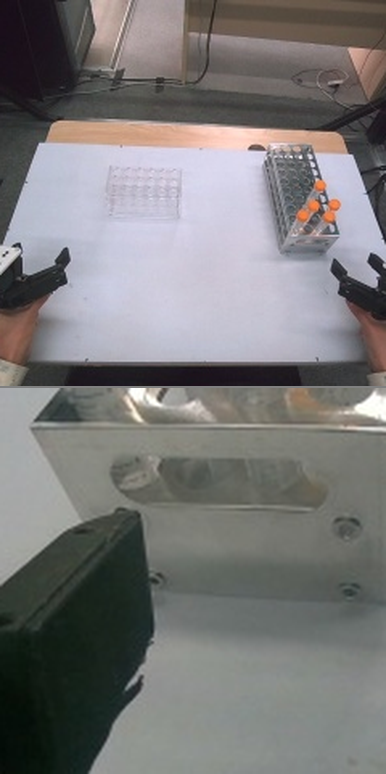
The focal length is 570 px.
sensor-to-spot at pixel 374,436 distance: 13.7 cm
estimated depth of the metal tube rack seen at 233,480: 16.7 cm
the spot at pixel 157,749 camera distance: 17.7 cm
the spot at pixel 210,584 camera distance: 20.6 cm
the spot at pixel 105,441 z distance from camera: 16.6 cm
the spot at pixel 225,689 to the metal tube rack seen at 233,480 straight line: 6.6 cm
